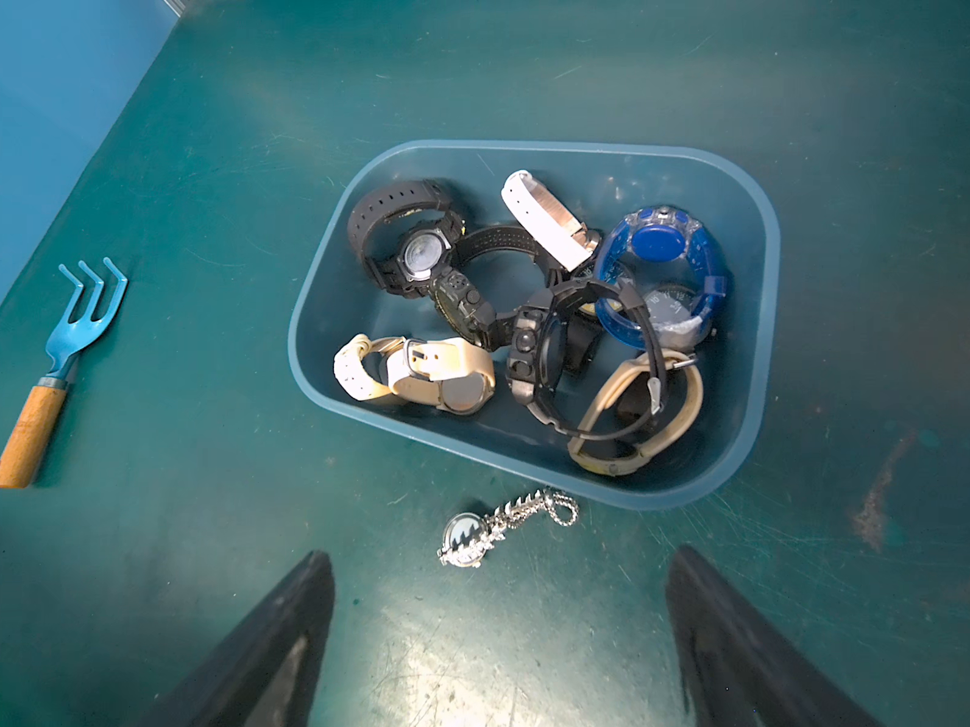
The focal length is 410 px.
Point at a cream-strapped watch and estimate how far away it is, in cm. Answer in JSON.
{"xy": [438, 371], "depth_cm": 21.6}
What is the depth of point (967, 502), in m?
0.187
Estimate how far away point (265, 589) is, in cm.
26.7
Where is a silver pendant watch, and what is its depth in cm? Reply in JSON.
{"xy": [471, 536], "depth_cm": 23.0}
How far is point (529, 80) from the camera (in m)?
0.346
